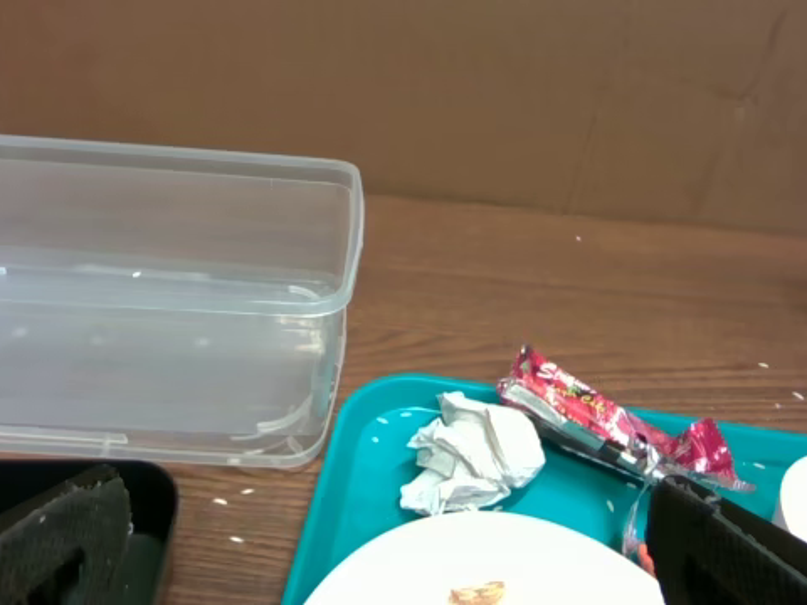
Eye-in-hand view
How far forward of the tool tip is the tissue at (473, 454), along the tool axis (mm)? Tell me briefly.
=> Estimated 141mm.
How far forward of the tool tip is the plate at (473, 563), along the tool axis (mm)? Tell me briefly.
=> Estimated 97mm.
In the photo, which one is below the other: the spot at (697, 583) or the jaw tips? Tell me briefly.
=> The spot at (697, 583) appears below the jaw tips in the photo.
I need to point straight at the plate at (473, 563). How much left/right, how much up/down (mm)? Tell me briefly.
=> I'd say 38mm right and 140mm down.
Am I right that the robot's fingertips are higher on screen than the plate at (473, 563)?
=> Yes.
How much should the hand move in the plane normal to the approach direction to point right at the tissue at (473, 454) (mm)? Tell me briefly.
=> Move 42mm right and 115mm down.
